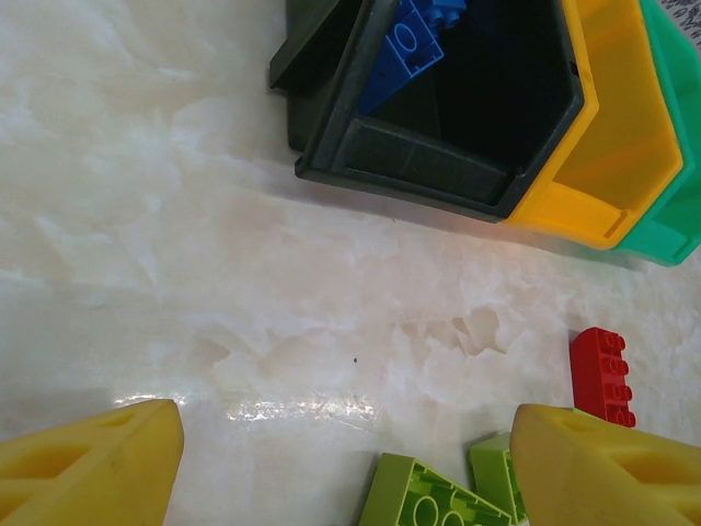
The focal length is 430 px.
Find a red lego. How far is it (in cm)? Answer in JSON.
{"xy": [597, 364], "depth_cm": 27.0}
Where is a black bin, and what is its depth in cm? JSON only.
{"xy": [497, 137], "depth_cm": 21.8}
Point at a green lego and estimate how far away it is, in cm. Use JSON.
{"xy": [410, 495], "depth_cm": 16.5}
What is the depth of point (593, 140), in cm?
29.8
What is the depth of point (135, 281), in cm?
14.3
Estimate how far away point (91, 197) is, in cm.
14.0
